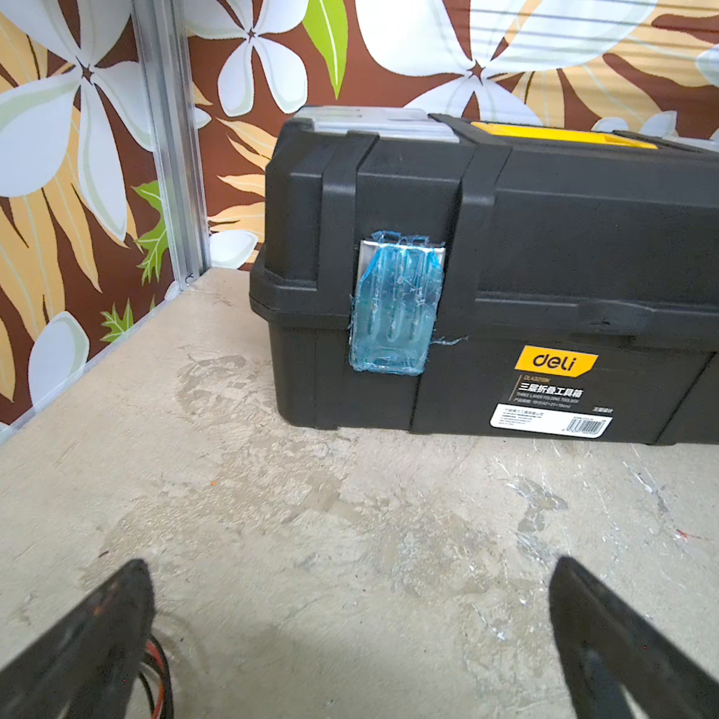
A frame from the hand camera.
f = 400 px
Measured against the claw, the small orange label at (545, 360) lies right.
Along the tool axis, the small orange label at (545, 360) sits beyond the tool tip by 165 millimeters.
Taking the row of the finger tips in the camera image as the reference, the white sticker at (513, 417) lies above it.
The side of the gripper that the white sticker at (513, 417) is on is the right.
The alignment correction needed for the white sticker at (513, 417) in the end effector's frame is 112 millimeters right and 80 millimeters down.
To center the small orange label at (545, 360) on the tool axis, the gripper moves 122 millimeters right and 32 millimeters down.
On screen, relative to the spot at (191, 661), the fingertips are higher.
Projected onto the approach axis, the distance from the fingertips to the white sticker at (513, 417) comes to 174 millimeters.
